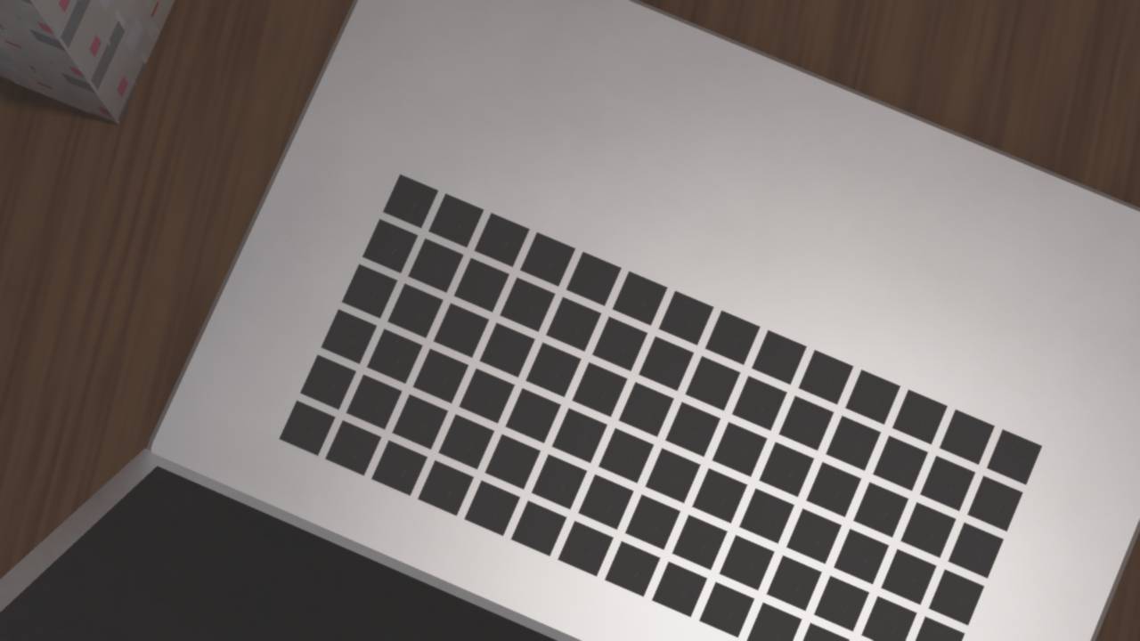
Prompt: Please compute the straight-line distance between the laptop located at column 626, row 365 and the point at column 799, row 574. (in centimeters) A rough figure will do.
Response: About 10 cm.

Prompt: Find the real distance, not the image one, between the point at column 765, row 605 and the point at column 105, row 640. (in centimeters) A rough figure will do.
Response: About 26 cm.

Prompt: Quick one: depth of the point at column 765, row 489 (centimeters)? A rough figure will do.
Response: About 108 cm.

Prompt: Which is closer to the camera if you compare the point at column 644, row 84 and the point at column 105, row 640?
Response: The point at column 105, row 640.

Prompt: How much distance lies between the point at column 904, row 513 and the point at column 765, row 489, point to point (centimeters)? A rough figure will do.
Response: About 5 cm.

Prompt: At what distance from the camera does the laptop located at column 626, row 365 appear (centimeters)? A rough figure will do.
Response: About 109 cm.

Prompt: Estimate how far from the lens the point at column 765, row 605 is. (in centimeters) A rough figure will do.
Response: About 107 cm.

Prompt: how far apart the point at column 644, row 84 and the point at column 405, row 619
(in centimeters) A rough figure will do.
Response: About 23 cm.

